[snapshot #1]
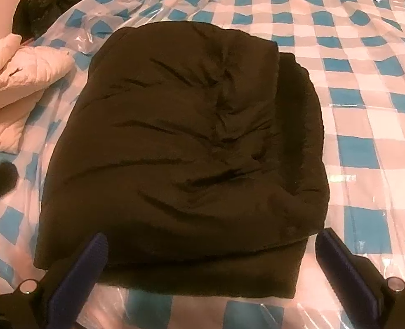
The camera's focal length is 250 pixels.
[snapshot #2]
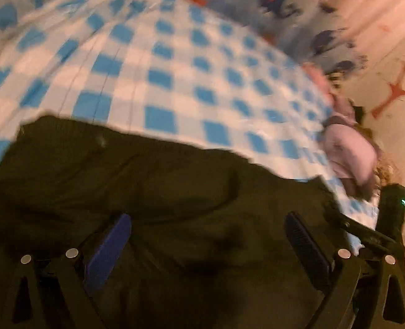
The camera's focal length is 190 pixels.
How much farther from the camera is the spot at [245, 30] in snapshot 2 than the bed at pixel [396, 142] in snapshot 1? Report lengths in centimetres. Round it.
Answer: 32
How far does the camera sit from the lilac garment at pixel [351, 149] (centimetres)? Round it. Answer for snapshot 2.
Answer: 57
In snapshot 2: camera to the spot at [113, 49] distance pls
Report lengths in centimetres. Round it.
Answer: 31
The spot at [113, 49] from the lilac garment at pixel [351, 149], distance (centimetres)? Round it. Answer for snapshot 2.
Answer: 82
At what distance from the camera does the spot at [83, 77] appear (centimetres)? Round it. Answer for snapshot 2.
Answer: 25
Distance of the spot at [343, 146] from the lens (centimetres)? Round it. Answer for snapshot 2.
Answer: 58
